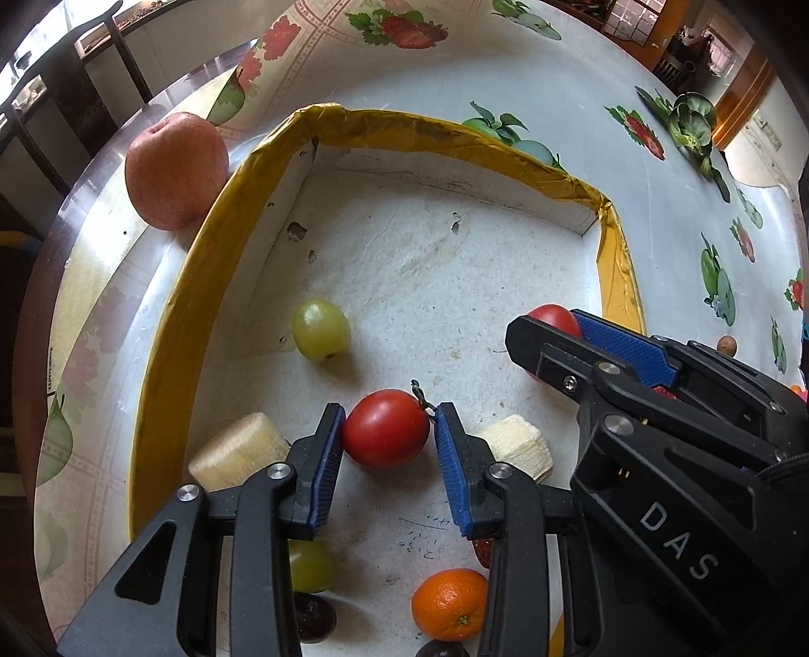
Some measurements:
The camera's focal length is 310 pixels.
The green grape near x=321, y=331 measures 2 centimeters across.
The distance from the green grape near x=321, y=331 to the reddish apple near x=175, y=167 is 12 centimeters.
